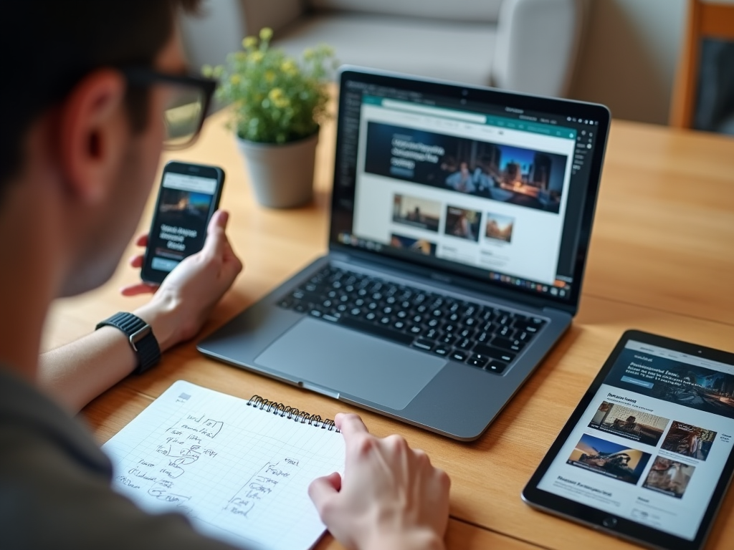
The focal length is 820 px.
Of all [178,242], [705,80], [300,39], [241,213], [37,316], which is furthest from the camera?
[300,39]

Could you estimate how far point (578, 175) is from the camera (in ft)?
3.60

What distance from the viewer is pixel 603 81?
3.47 metres

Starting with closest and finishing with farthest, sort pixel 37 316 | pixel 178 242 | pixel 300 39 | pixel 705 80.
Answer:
1. pixel 37 316
2. pixel 178 242
3. pixel 705 80
4. pixel 300 39

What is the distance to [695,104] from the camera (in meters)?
2.04

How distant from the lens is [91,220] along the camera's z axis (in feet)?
2.06

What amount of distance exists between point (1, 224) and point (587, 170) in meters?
0.76

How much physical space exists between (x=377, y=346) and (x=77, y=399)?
377 millimetres

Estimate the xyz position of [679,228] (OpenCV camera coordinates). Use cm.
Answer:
(54, -8, 141)

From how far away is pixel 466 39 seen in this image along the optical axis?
3098 mm

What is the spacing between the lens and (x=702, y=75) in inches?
81.6

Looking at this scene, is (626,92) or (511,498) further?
(626,92)

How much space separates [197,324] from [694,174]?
1.00 meters

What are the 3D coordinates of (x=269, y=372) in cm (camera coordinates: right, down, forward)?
(-12, 12, 104)

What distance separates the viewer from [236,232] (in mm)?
1422

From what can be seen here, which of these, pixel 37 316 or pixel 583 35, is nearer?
pixel 37 316

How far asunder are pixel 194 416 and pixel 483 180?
20.4 inches

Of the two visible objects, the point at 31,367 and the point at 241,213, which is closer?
the point at 31,367

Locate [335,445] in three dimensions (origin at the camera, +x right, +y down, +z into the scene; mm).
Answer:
(-35, 188, 911)

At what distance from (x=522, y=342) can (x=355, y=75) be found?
18.5 inches

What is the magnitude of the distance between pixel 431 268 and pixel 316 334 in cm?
22

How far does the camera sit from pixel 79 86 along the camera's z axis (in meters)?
0.57

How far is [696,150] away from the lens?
5.47ft
